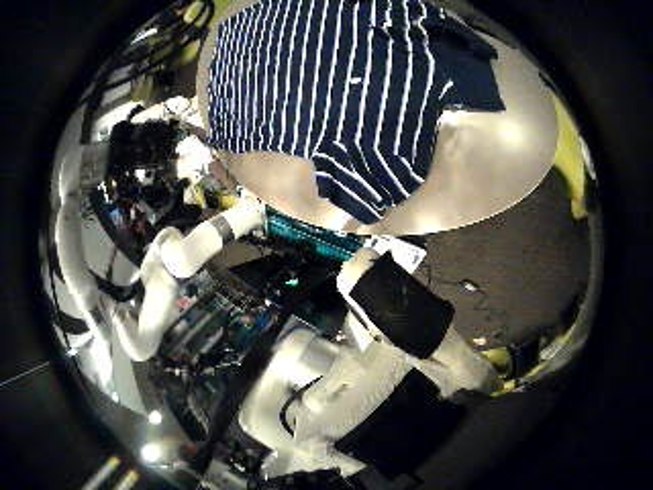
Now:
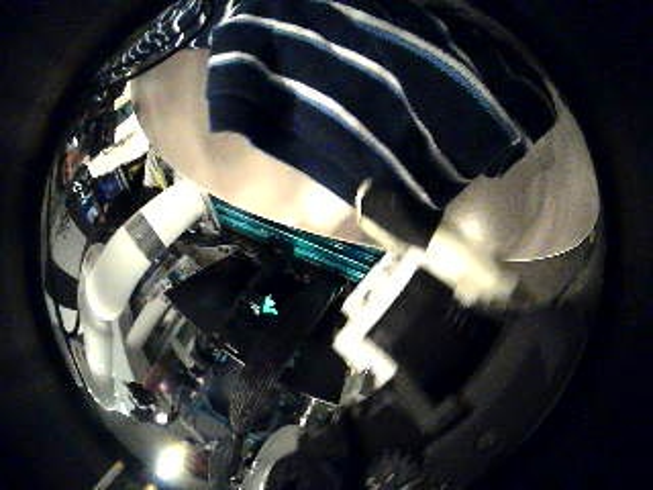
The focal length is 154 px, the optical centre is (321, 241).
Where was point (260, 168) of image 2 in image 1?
[311, 202]
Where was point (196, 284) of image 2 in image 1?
[249, 267]
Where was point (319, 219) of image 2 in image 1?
[331, 221]
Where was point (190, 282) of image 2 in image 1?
[244, 266]
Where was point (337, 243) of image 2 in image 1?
[341, 241]
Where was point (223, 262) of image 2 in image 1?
[266, 257]
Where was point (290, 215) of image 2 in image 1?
[320, 220]
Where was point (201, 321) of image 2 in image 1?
[253, 285]
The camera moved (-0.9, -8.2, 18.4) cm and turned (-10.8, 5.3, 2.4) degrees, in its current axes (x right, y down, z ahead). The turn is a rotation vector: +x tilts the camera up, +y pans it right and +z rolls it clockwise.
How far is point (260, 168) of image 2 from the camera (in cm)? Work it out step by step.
In image 1: (311, 202)
Lens distortion: too large to triangulate
Estimated depth ≈ 9.9 cm
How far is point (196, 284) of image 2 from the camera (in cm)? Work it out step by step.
In image 1: (249, 267)
Lens distortion: too large to triangulate
Estimated depth ≈ 25.8 cm
